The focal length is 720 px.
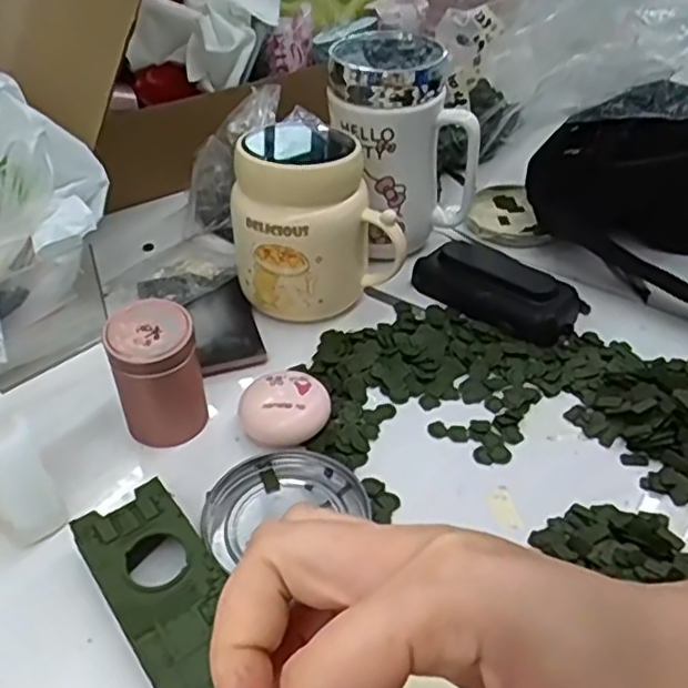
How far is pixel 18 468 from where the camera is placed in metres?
0.323

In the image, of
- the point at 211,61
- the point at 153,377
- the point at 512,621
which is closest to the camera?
the point at 512,621

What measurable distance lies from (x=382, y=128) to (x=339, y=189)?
62 mm

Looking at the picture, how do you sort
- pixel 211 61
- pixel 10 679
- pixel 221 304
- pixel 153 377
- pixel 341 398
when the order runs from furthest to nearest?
1. pixel 211 61
2. pixel 221 304
3. pixel 341 398
4. pixel 153 377
5. pixel 10 679

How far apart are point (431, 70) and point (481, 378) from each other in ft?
0.635

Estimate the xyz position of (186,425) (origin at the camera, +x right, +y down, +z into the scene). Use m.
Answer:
(-0.086, 0.044, 0.393)

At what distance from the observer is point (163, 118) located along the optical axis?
1.824 ft

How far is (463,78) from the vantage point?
582 millimetres

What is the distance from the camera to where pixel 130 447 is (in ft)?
1.294

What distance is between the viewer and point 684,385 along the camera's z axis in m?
0.399

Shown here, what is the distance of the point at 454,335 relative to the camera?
45.8cm

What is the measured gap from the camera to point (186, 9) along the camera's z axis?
0.543 m

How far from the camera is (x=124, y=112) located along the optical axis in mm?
551

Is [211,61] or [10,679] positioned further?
[211,61]

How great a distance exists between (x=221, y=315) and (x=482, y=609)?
341 mm

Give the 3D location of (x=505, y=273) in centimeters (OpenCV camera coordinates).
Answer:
(10.6, -4.6, 47.2)

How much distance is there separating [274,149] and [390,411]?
165mm

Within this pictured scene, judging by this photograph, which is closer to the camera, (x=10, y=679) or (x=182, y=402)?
(x=10, y=679)

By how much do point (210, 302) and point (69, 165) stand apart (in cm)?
12.0

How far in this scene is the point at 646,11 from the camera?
17.79 inches

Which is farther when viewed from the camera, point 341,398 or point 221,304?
point 221,304

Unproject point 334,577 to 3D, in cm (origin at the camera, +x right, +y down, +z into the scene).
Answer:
(-0.2, 5.8, 17.8)

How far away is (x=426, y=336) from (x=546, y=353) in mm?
74
